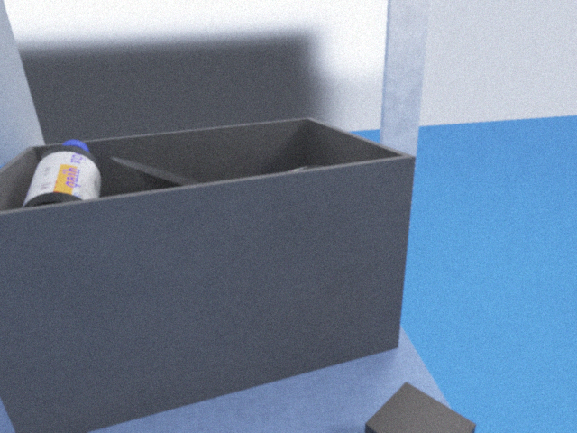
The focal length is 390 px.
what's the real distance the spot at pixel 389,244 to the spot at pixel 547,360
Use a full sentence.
The spot at pixel 547,360 lies at a distance from the spot at pixel 389,244 of about 126.3 cm.
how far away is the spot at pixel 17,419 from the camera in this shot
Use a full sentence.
The spot at pixel 17,419 appears at a camera distance of 32.7 cm.
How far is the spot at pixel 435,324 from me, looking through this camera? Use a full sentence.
Relative to the camera, the spot at pixel 435,324 sits at a depth of 148.9 cm.
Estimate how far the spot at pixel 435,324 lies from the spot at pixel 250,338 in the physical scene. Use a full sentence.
Between the spot at pixel 250,338 and the spot at pixel 435,324, the distance is 129.0 cm.
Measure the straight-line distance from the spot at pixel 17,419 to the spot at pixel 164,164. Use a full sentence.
Measured point to point, the spot at pixel 17,419 and the spot at pixel 164,164 are 32.9 cm apart.
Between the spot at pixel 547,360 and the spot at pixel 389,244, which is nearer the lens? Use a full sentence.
The spot at pixel 389,244 and the spot at pixel 547,360 differ in depth, and the closer of them is the spot at pixel 389,244.
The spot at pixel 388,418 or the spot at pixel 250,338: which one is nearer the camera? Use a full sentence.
Of the spot at pixel 388,418 and the spot at pixel 250,338, nearest the camera position is the spot at pixel 388,418.
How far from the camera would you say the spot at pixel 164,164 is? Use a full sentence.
Seen from the camera, the spot at pixel 164,164 lies at a depth of 53.6 cm.
